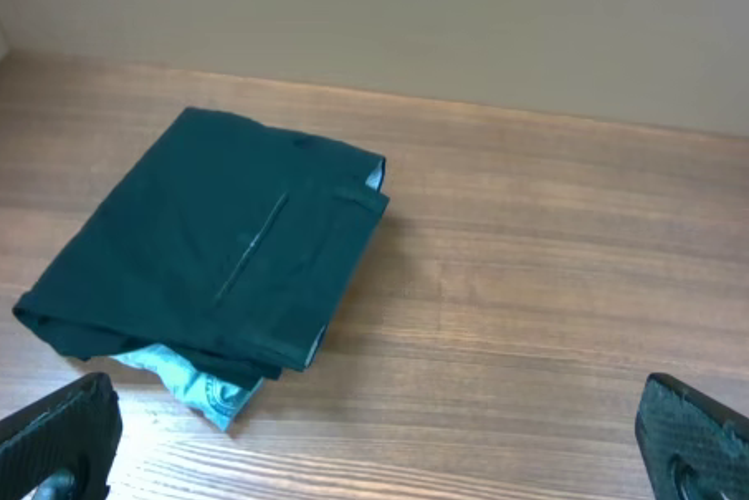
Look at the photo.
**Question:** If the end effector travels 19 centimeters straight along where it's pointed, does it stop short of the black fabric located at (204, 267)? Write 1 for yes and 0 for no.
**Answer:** 1

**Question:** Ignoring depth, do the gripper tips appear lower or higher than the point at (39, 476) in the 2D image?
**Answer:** Higher

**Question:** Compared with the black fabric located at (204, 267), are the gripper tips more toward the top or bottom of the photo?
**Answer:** Bottom

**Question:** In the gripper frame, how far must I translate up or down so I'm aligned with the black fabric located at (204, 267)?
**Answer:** Down by 18.8 centimeters

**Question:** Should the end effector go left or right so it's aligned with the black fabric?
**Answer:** Left

